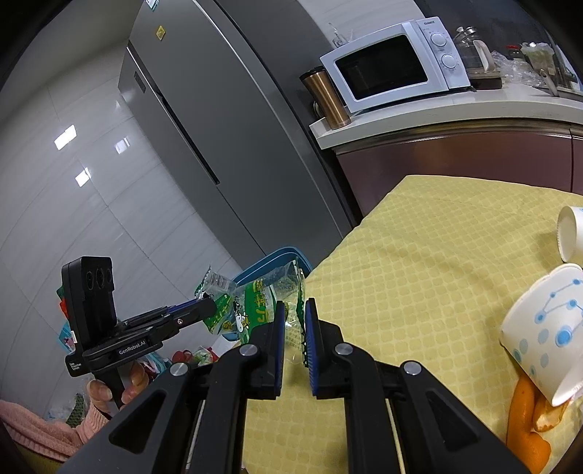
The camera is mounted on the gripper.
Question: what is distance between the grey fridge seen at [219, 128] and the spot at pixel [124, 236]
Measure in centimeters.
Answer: They're about 85.5 cm apart.

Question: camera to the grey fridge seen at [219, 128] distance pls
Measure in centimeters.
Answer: About 66.7 cm from the camera.

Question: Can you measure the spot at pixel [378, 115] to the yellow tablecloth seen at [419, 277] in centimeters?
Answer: Around 53.0 cm.

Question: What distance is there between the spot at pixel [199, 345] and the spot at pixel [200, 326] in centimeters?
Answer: Around 14.0 cm.

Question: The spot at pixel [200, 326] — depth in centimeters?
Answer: Its depth is about 137.6 cm.

